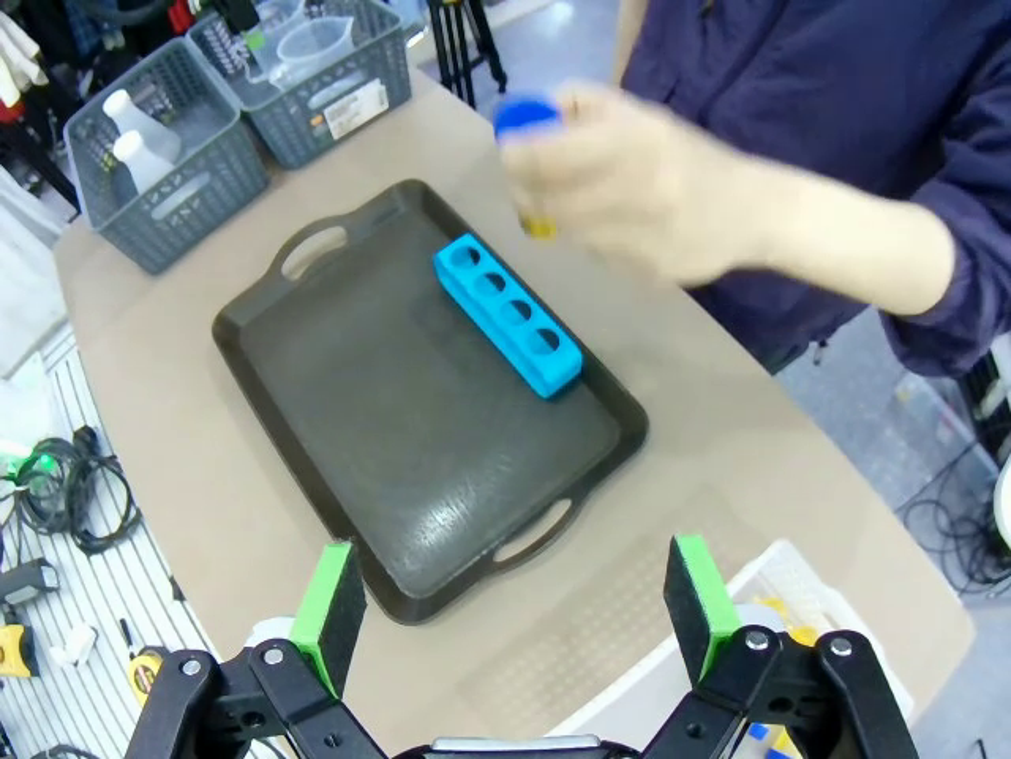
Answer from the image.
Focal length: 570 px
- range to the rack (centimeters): 50.7
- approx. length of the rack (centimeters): 17.8
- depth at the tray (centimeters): 53.7
